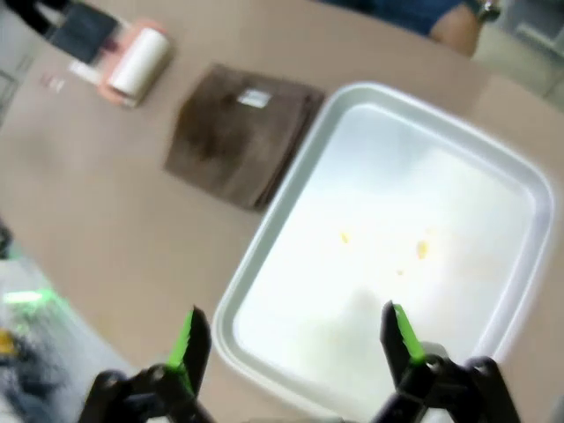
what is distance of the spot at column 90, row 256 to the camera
around 42.3 cm
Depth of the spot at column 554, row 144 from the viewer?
around 30.2 cm
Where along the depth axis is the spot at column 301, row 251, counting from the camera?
around 35.3 cm
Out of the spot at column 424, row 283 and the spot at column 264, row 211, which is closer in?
the spot at column 424, row 283
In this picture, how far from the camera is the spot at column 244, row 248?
around 37.1 cm
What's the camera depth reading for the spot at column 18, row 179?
around 49.8 cm
